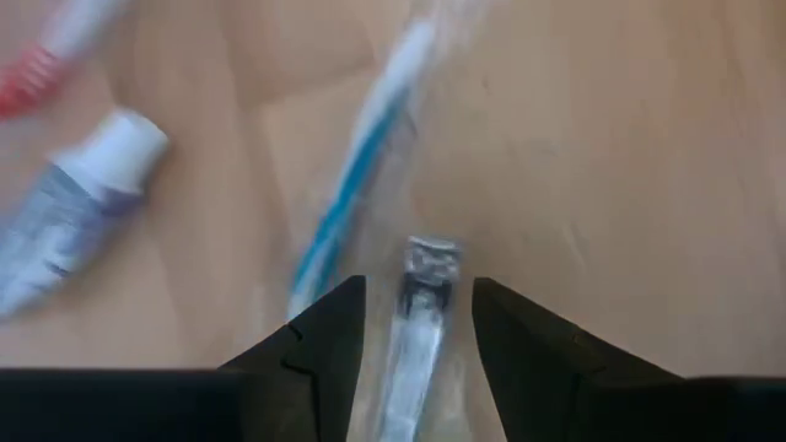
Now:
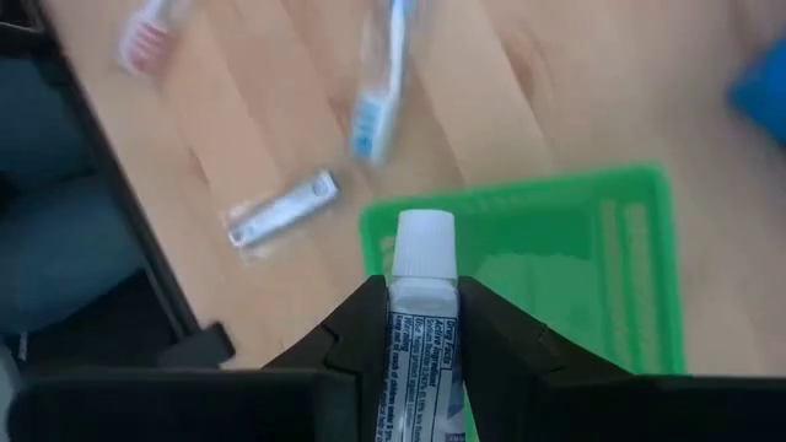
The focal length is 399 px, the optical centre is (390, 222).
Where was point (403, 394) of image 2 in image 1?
moved
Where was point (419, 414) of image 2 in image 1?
moved
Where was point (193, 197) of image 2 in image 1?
out of view
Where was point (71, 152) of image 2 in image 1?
out of view
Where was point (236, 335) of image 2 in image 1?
out of view
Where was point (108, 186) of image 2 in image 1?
out of view
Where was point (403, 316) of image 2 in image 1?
moved
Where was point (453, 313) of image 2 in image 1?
moved
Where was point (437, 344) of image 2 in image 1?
moved
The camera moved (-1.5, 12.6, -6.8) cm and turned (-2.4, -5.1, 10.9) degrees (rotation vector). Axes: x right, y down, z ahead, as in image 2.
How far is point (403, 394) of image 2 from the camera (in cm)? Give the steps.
Same point in image 1: it moved, so can't triangulate
Depth by eye ~ 8.3 cm
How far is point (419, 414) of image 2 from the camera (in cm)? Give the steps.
Same point in image 1: it moved, so can't triangulate
Depth by eye ~ 8.3 cm
